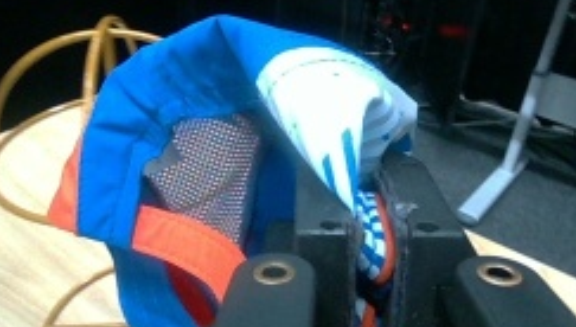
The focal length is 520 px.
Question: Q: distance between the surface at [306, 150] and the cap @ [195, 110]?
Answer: 6.0 cm

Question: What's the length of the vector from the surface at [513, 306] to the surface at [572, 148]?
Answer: 218.1 cm

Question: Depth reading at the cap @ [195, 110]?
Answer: 14.6 cm

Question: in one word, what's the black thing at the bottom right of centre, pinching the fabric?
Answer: Gripper

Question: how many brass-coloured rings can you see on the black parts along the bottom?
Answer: There are two brass-coloured rings.

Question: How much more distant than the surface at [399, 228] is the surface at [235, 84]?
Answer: 4.9 cm

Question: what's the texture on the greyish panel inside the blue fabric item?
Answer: It has a fine, dotted mesh-like texture.

